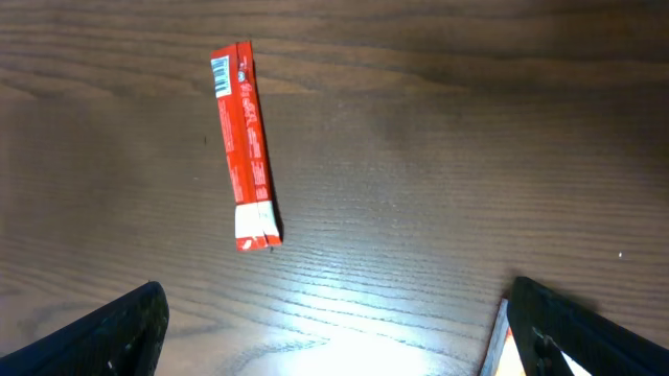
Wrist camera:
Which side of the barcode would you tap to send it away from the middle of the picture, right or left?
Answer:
Right
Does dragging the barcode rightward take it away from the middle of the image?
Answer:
No
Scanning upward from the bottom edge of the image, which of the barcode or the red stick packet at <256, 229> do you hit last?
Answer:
The barcode
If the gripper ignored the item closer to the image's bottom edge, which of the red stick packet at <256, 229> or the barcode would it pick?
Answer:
The barcode
